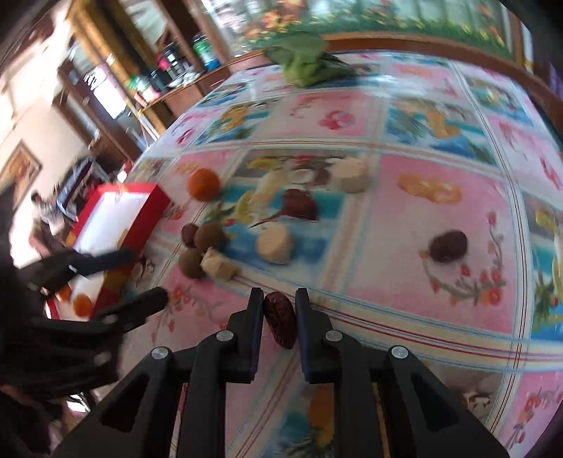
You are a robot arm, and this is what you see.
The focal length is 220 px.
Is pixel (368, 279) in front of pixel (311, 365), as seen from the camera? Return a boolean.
false

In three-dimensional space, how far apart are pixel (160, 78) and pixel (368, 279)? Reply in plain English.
Straight-line distance, pixel (160, 78) to pixel (368, 279): 1848 mm.

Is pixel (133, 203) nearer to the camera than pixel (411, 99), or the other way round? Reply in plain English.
Comparing pixel (411, 99) with pixel (133, 203), the nearer to the camera is pixel (411, 99).

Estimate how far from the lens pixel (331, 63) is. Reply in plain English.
The estimated depth of pixel (331, 63) from the camera is 252 mm.

